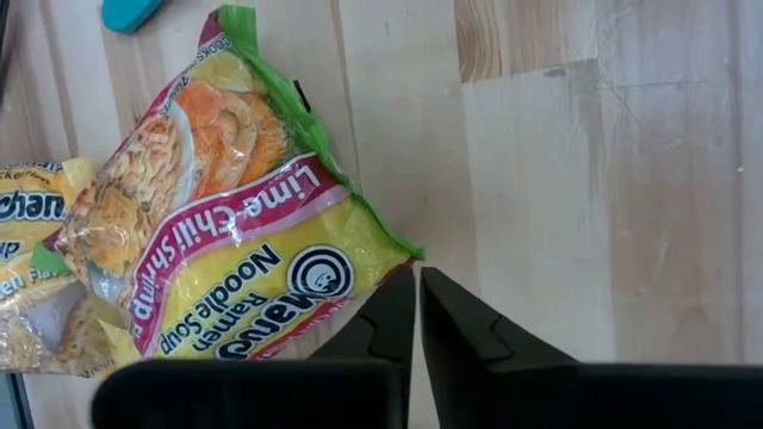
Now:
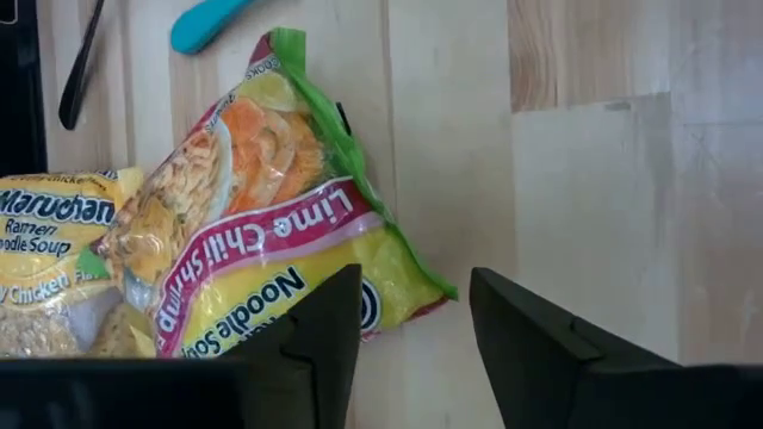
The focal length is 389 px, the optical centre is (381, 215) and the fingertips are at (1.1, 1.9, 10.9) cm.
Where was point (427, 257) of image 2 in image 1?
[393, 223]
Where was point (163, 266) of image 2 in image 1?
[131, 255]
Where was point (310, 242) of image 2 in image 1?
[281, 219]
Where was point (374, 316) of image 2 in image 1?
[348, 282]
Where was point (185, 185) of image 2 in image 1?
[145, 172]
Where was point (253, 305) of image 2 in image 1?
[231, 284]
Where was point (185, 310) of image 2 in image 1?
[160, 296]
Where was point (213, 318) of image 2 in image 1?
[192, 301]
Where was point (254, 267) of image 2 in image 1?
[228, 248]
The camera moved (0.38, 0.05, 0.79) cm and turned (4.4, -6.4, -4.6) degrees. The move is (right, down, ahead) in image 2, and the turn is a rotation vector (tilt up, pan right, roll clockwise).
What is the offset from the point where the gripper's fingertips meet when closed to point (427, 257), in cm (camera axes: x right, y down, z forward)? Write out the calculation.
Match in image 1: (393, 223)
Lens distortion: small
Corrected for the turn = (393, 223) rotated by (-4.4, 6.4, 4.6) degrees = (435, 256)
Parallax in x = 435 − 427 = 8 px, too small to triangulate
Estimated depth ≈ 14.5 cm
Right of the camera = (x − centre x) × depth / focal length = (427 − 381) × 14.5 / 389 = 1.7 cm
Down from the camera = (y − centre y) × depth / focal length = (257 − 215) × 14.5 / 389 = 1.6 cm
From the fingertips = (right, down, depth) − fingertips = (1.7, 1.6, 14.5) − (1.1, 1.9, 10.9) = (0.6, -0.3, 3.6) cm
Between the fingers? no
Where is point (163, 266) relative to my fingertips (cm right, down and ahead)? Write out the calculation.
Match in image 1: (131, 255)
Lens distortion: small
Corrected for the turn = (131, 255) rotated by (-4.4, 6.4, 4.6) degrees = (183, 265)
Parallax in x = 183 − 163 = 20 px
Pixels from centre = 183 − 381 = -198 px
Depth = (focal length × move right − pixels from centre × move ahead) / parallax = (389 × 0.38 − (-198) × 0.79) / 20 = (147.82 − (-156.42)) / 20 = 304.24 / 20 = 15.2 cm
Right of the camera = (x − centre x) × depth / focal length = (163 − 381) × 15.2 / 389 = -8.5 cm
Down from the camera = (y − centre y) × depth / focal length = (266 − 215) × 15.2 / 389 = 2.0 cm
From the fingertips = (right, down, depth) − fingertips = (-8.5, 2.0, 15.2) − (1.1, 1.9, 10.9) = (-9.6, 0.1, 4.3) cm
Between the fingers? no
